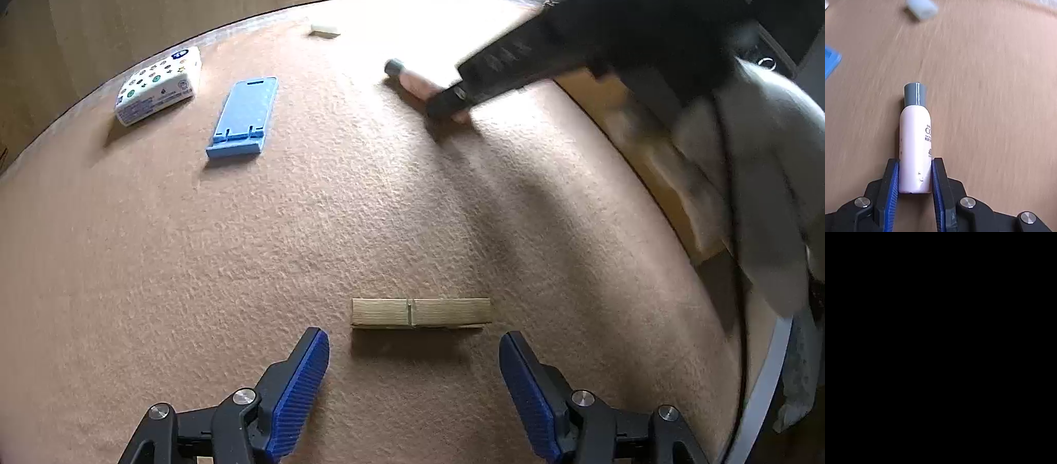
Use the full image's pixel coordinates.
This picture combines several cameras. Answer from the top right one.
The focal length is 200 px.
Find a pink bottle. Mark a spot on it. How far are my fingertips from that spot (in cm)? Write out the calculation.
Where the fingertips would meet: at (916, 167), depth ≈ 12.9 cm
Pink bottle: at (915, 148), depth ≈ 11.6 cm
Forward = object depth - fingertip depth = 11.6 - 12.9 = -1.3 cm
Right of the fingertips ≈ 0.0 cm
Down from the fingertips ≈ -1.6 cm
Straight-line distance = √(forward² + right² + down²) = √((-1.3)² + 0.0² + (-1.6)²) = 2.1 cm
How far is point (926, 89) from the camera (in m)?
0.14
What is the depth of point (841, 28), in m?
0.18
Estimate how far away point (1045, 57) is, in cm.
13.3
